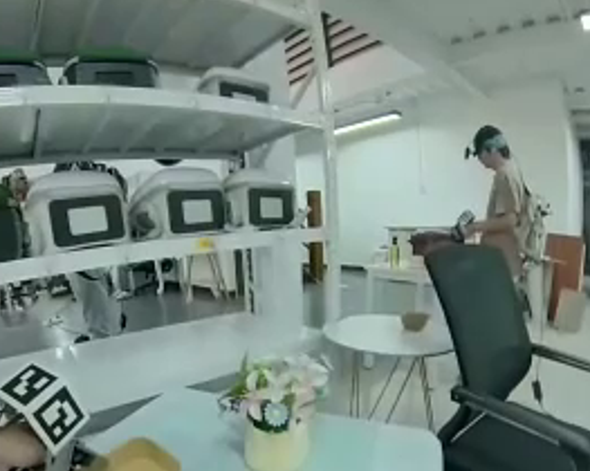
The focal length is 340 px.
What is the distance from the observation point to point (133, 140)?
1229mm

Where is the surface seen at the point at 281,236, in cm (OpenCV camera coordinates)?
(-4.5, 0.3, 118.8)

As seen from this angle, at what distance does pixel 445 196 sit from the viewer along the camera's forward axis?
4705 mm

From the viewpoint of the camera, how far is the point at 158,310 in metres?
3.566

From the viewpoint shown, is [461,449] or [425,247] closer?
[461,449]

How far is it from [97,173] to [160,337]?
0.714 m

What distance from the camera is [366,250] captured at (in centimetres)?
544.9

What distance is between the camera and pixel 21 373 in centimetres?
27.5

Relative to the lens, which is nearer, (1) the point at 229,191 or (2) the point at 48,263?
(2) the point at 48,263

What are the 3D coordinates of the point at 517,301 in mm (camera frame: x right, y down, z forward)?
(760, 180, 1086)

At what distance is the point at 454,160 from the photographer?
4626mm

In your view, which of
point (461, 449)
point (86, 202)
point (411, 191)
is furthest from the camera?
point (411, 191)

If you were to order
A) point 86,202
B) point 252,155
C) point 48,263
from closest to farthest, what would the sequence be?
point 48,263
point 86,202
point 252,155

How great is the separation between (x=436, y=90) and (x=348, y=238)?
248.9 cm

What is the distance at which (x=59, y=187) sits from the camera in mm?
853

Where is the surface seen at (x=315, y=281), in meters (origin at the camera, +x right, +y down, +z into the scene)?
(0.294, 0.637, 4.833)

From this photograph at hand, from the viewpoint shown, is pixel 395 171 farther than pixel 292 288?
Yes

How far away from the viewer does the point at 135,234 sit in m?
1.205

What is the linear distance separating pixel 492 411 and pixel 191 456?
0.669m

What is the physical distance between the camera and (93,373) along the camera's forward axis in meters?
0.888

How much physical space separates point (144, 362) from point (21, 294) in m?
4.772

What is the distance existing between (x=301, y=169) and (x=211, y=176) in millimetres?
4602

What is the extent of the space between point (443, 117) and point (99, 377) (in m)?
5.078
